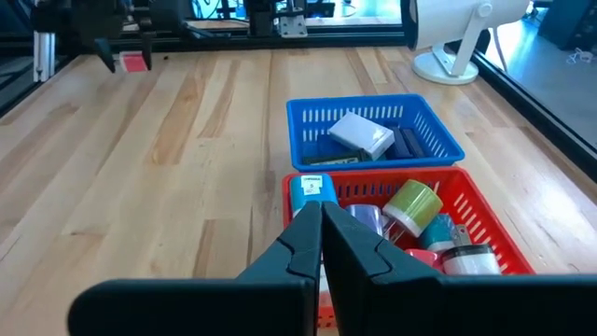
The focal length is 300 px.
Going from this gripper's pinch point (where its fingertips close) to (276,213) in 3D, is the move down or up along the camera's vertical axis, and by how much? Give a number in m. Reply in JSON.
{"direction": "down", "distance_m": 0.028}

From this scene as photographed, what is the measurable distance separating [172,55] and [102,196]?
36.6 cm

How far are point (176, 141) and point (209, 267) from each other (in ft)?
0.614

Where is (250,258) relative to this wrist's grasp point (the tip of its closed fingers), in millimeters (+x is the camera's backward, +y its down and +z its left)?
(-152, 61, 50)

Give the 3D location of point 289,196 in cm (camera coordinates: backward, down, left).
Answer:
(-22.7, 2.3, 0.5)

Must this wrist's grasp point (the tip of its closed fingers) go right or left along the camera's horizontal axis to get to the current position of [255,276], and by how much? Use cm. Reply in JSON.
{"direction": "left", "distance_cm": 1.8}

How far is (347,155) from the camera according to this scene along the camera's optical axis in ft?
0.979

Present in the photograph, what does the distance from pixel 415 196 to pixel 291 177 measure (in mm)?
97

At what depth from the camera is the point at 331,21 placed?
66.5cm

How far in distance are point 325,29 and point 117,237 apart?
21.39 inches

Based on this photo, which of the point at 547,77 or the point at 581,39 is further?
the point at 581,39

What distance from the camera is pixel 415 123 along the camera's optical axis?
0.340 m

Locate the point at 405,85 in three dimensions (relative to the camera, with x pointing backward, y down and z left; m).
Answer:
(-0.485, -0.129, -0.174)

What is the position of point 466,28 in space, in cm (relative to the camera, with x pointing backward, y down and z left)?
(-43.1, -19.6, -24.4)

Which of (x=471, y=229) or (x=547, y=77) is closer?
(x=471, y=229)

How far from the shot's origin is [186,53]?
0.587 meters

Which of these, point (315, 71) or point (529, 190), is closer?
point (529, 190)

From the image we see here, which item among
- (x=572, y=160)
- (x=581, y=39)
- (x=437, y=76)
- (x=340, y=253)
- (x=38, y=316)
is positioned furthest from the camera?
(x=581, y=39)

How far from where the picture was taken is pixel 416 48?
18.21 inches

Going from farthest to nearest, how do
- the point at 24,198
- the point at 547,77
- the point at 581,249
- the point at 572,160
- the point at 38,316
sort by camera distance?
the point at 547,77, the point at 572,160, the point at 24,198, the point at 581,249, the point at 38,316

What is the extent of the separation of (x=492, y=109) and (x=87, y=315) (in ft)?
1.660

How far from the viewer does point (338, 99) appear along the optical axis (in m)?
0.340

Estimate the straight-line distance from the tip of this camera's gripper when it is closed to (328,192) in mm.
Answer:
104

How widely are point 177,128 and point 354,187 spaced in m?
0.260

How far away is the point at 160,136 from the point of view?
38.9cm

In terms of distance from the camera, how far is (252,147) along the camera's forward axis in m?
0.370

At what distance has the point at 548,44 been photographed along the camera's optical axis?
2817 mm
